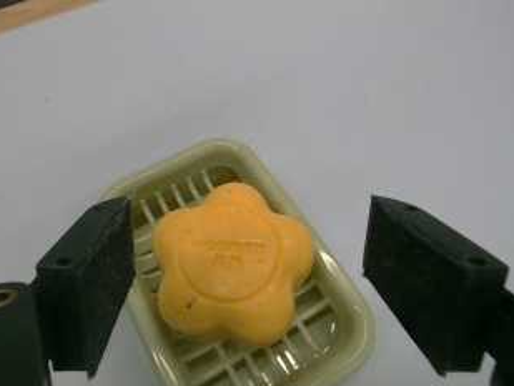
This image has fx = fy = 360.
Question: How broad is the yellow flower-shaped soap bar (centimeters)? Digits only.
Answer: 5.9

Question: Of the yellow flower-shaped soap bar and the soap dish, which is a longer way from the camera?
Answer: soap dish

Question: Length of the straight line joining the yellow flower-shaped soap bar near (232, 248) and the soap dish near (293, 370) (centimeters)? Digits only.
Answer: 6.2

